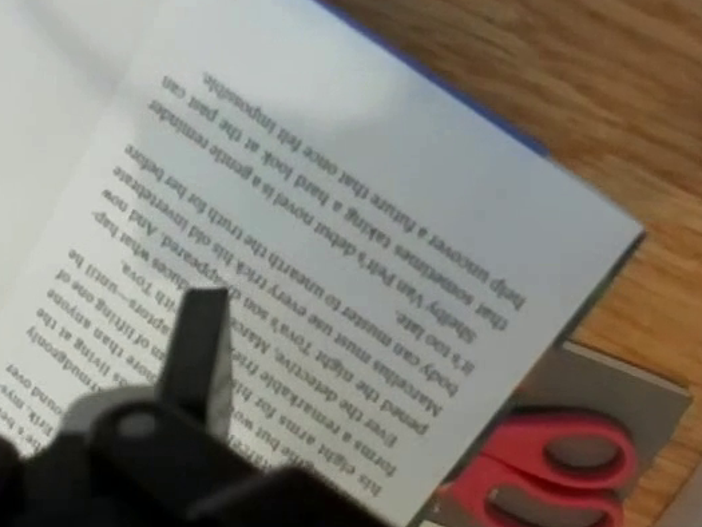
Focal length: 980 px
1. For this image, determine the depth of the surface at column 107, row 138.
~19.0 centimetres
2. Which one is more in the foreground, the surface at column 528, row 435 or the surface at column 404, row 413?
The surface at column 404, row 413
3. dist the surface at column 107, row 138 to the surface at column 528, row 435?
~16.3 centimetres
